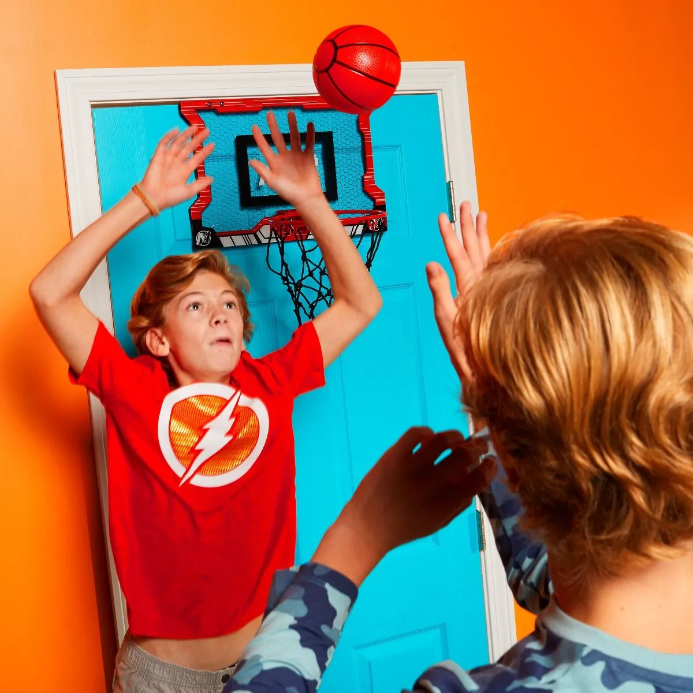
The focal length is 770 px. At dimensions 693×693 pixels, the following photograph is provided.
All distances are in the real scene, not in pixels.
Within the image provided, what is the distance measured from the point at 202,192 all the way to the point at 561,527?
163 centimetres

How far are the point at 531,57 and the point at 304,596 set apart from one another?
7.70 feet

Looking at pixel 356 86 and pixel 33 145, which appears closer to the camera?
pixel 356 86

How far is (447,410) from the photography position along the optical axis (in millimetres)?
2451

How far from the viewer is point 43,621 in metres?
2.01

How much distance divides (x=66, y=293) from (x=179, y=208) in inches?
23.0

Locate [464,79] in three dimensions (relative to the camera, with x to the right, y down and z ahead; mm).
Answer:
(374, -851, 2447)

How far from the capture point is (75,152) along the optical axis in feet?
6.57

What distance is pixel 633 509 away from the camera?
663 mm

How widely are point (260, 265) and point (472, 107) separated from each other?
0.90 m

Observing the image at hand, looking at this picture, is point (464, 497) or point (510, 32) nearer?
point (464, 497)

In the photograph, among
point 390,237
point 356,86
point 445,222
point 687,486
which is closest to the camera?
point 687,486

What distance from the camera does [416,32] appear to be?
240 centimetres

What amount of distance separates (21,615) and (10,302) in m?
0.81

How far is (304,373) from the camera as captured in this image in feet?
6.23

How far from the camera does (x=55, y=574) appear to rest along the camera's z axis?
2023 millimetres

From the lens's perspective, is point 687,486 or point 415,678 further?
point 415,678

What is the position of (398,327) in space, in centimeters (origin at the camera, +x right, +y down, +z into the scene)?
(16, -6, 238)

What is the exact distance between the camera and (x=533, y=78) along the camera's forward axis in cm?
259

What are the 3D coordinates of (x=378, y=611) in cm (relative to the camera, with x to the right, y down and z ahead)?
(10, 81, 234)

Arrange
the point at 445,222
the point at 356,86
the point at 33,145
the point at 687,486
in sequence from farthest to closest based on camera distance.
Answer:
the point at 33,145, the point at 356,86, the point at 445,222, the point at 687,486

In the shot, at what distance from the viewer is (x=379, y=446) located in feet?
7.73

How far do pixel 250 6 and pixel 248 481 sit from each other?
134cm
